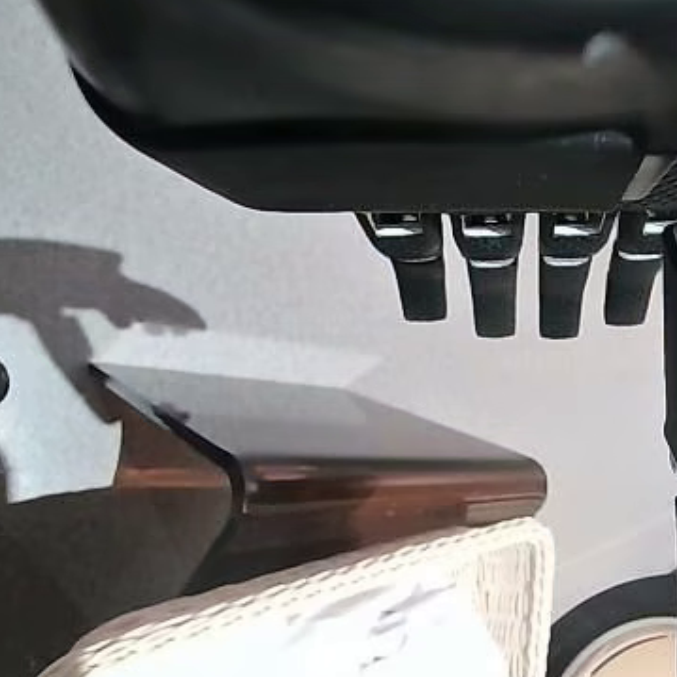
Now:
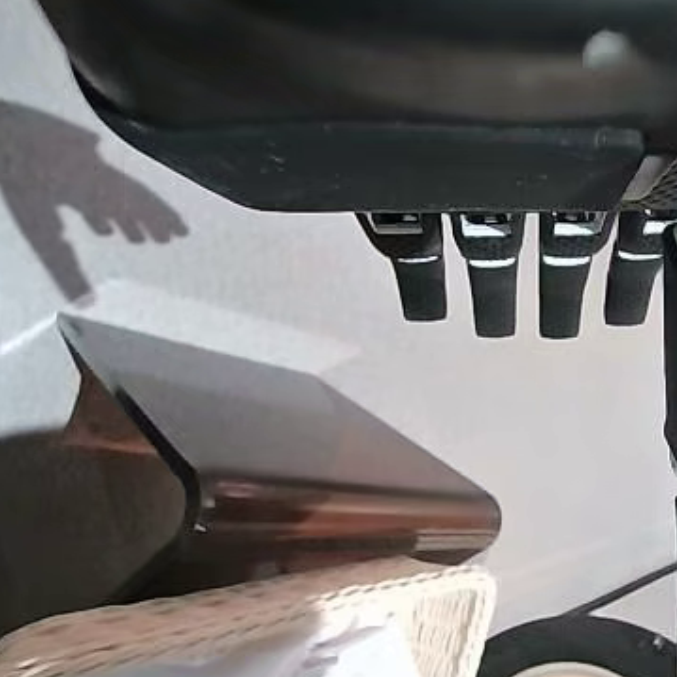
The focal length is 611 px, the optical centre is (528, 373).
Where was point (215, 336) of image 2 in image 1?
[241, 364]
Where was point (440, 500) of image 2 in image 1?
[484, 468]
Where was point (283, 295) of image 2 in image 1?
[299, 314]
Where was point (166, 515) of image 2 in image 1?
[215, 509]
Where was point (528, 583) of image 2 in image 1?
[595, 569]
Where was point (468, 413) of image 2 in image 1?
[501, 406]
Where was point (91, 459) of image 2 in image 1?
[145, 501]
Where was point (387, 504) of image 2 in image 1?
[429, 474]
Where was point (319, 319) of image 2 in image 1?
[338, 333]
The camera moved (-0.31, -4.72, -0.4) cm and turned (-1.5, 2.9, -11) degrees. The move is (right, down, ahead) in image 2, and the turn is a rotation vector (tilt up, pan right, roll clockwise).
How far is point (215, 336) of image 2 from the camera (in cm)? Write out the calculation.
Match in image 1: (241, 364)
Lens distortion: small
Without the rotation = (241, 364) rotated by (1.5, -2.9, 11) degrees = (211, 289)
Shift in y = 289 - 336 = -47 px
Pixels from centre = 289 - 373 = -84 px
Depth = (focal length * move down - pixels from centre * move ahead) / shift = (611 * (-4.72) - (-84) * (-0.4)) / (-47) = (-2883.92 - 33.6) / (-47) = -2917.52 / (-47) = 62.1 cm
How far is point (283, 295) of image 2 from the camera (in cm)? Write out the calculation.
Match in image 1: (299, 314)
Lens distortion: small
Without the rotation = (299, 314) rotated by (1.5, -2.9, 11) degrees = (280, 250)
Shift in y = 250 - 295 = -45 px
Pixels from centre = 250 - 373 = -123 px
Depth = (focal length * move down - pixels from centre * move ahead) / shift = (611 * (-4.72) - (-123) * (-0.4)) / (-45) = (-2883.92 - 49.2) / (-45) = -2933.12 / (-45) = 65.2 cm
